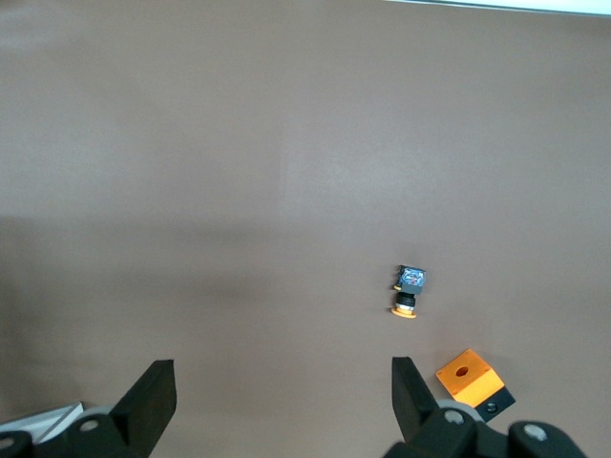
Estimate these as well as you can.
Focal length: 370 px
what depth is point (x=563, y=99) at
56.9 cm
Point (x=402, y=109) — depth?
56.7 cm
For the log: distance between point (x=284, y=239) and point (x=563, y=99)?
48.7 cm
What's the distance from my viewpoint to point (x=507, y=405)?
53.8 cm
